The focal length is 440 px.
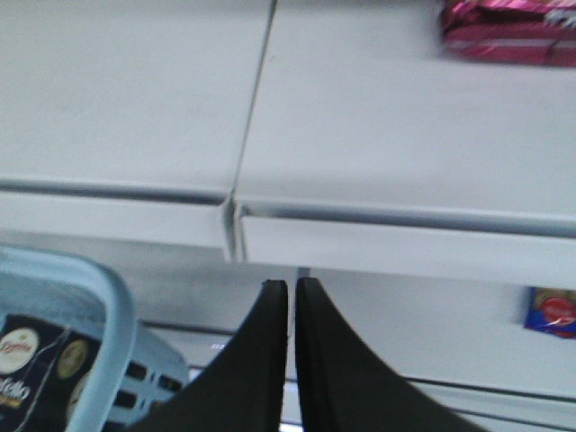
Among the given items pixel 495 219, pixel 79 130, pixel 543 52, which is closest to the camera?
pixel 495 219

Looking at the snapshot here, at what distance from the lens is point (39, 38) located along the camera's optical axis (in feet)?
0.932

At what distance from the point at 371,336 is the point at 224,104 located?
0.314 metres

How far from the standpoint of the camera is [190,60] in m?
0.261

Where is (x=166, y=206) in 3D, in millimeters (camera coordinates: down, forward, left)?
(2, 218, 60)

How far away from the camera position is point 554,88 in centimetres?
21.4

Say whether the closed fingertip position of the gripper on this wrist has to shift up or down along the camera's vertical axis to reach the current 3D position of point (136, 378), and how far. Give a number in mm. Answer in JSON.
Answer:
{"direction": "down", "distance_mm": 73}

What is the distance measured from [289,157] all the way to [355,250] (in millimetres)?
53

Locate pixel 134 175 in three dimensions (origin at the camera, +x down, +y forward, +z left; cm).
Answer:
(-1.3, 22.0, 7.7)

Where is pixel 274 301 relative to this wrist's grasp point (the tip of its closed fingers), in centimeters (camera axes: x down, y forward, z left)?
(-0.7, -1.9, 0.4)

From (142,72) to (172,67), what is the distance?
0.057ft

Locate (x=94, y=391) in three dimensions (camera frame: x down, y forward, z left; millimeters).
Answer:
(92, 218, 94)

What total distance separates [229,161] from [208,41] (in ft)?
0.307

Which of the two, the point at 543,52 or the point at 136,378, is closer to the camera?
the point at 543,52

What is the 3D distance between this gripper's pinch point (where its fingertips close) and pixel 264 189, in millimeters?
88

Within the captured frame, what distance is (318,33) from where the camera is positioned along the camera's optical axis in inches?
10.15

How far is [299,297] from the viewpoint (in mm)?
104

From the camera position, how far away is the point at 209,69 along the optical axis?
255 mm

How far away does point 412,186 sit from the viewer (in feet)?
0.627

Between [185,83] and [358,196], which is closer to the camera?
[358,196]

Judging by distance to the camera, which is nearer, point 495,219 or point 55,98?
point 495,219

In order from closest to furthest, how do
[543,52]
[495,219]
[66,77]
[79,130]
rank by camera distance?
[495,219] < [543,52] < [79,130] < [66,77]

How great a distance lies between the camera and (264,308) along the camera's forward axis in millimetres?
98

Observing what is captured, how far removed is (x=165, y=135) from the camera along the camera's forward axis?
0.232m

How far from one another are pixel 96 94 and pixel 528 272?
23.7 centimetres

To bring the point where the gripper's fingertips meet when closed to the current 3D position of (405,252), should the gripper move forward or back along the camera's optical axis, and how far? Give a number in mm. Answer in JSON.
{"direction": "forward", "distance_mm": 72}

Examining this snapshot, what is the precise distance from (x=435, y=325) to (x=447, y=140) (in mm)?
308
